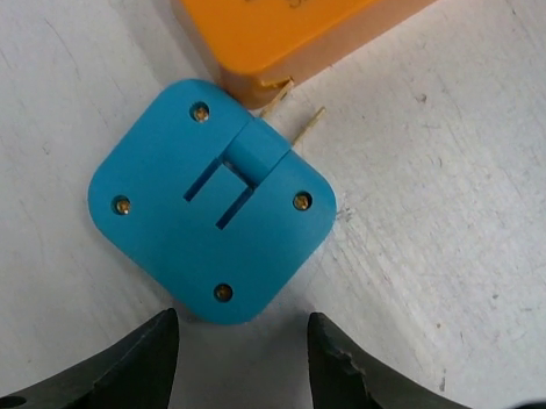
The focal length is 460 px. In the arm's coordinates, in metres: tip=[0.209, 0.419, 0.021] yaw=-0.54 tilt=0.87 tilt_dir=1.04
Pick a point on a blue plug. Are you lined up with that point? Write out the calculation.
Blue plug: pixel (205, 195)
Spot straight below the gripper: (241, 323)
Offset right in the picture ≈ -0.009 m
Offset up in the picture ≈ 0.039 m
Picture right, in the arm's axes = (cos(yaw), sin(yaw)) = (cos(-0.54), sin(-0.54)) = (0.858, -0.514)
Picture up, in the arm's axes = (-sin(yaw), cos(yaw)) = (0.514, 0.858)
Move = offset right × picture right + offset up × picture up = -0.009 × (0.858, -0.514) + 0.039 × (0.514, 0.858) = (0.012, 0.038) m
New position = tip + move = (0.209, 0.419) + (0.012, 0.038) = (0.221, 0.457) m
Length of the move = √(0.012² + 0.038²) = 0.040 m
Lined up (within 0.02 m)? 0.040 ≥ 0.02, so no
